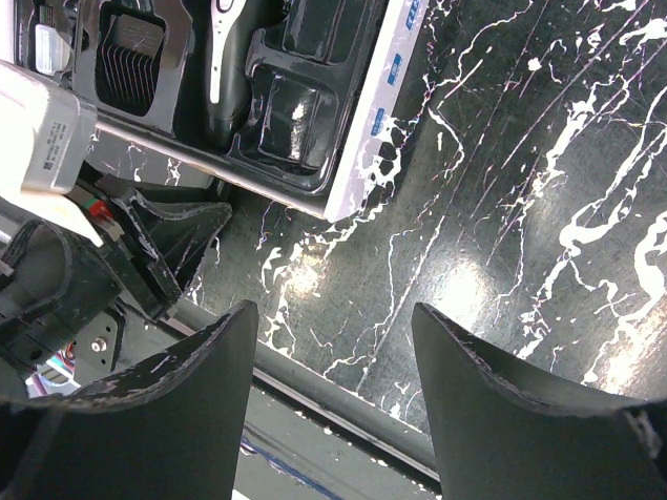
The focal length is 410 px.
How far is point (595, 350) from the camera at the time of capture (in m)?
0.252

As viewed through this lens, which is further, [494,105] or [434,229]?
[434,229]

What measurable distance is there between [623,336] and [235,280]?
0.274 m

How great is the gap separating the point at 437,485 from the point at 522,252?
19.8cm

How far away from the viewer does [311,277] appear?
312mm

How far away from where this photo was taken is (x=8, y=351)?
0.195m

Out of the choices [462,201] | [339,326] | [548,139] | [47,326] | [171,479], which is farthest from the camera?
[339,326]

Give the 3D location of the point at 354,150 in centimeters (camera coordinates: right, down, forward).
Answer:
(1.1, -5.3, 21.9)

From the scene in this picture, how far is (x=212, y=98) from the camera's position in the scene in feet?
0.837

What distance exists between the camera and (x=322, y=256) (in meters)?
0.304

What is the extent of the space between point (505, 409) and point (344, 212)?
18.5 centimetres

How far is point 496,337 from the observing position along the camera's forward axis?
0.893 feet

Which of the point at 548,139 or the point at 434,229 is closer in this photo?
the point at 548,139

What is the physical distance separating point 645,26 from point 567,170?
0.254ft

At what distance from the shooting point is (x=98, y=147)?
357 mm

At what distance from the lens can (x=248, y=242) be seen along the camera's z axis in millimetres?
325

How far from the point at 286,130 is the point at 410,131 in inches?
3.08

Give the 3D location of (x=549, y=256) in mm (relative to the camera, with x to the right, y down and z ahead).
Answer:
(132, 4, 249)

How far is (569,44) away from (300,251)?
21.0cm

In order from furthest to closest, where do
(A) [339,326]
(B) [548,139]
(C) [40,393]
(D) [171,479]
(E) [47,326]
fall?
(C) [40,393] → (A) [339,326] → (B) [548,139] → (E) [47,326] → (D) [171,479]

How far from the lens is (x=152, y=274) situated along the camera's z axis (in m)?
0.239

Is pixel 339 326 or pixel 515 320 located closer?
pixel 515 320

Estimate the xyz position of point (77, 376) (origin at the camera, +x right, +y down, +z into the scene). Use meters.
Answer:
(-0.275, 0.136, 0.438)
